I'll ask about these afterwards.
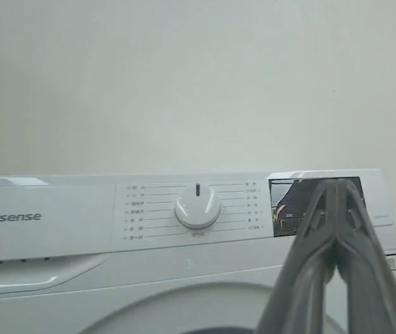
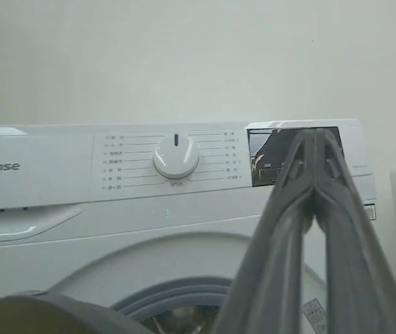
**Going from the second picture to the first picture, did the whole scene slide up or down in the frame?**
Down

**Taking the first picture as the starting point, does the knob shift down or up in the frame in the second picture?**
Up

